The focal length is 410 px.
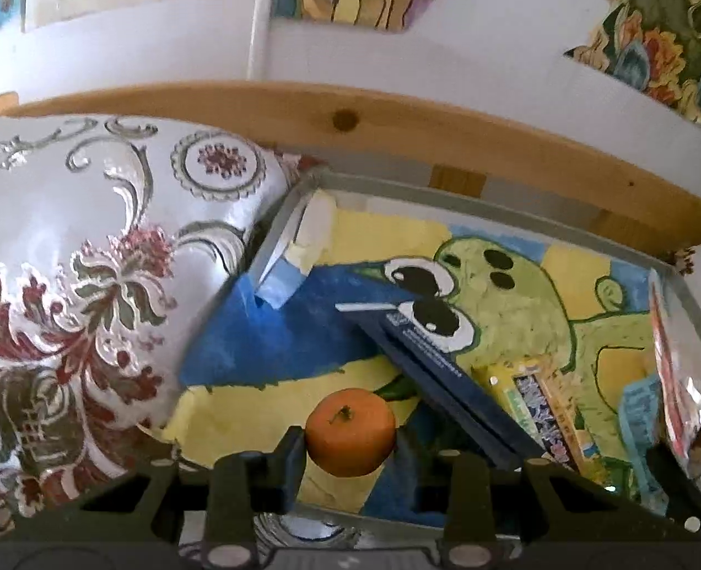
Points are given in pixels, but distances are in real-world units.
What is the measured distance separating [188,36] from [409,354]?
0.372 meters

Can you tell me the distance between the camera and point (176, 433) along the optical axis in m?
0.154

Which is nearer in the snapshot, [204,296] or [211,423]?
[211,423]

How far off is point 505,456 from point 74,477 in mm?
191

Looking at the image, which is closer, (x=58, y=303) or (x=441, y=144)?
(x=58, y=303)

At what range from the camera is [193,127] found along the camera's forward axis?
26.9 cm

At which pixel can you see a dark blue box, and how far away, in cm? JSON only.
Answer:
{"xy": [433, 376], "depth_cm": 20.4}

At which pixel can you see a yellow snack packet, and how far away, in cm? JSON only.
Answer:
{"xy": [534, 402], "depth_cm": 20.4}

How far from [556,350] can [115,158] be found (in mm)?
313

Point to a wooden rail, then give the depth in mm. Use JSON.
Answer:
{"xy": [346, 115], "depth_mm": 327}

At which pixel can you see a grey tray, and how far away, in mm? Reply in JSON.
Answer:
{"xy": [501, 210], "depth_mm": 326}

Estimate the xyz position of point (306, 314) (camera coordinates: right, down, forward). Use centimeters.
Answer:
(-2.7, 1.8, 25.2)

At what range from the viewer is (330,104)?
322 mm

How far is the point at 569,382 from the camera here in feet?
0.769

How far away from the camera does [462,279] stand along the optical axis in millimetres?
296

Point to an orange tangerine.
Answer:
[350, 428]

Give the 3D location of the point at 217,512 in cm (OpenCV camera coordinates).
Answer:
(-2.6, 4.4, 6.8)

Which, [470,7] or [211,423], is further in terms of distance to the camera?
[470,7]

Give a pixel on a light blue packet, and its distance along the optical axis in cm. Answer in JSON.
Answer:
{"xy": [635, 425], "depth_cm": 19.7}

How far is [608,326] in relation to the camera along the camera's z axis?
0.278 meters

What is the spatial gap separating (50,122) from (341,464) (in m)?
0.286

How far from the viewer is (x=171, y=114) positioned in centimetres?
31.3

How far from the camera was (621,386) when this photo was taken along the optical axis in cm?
23.4
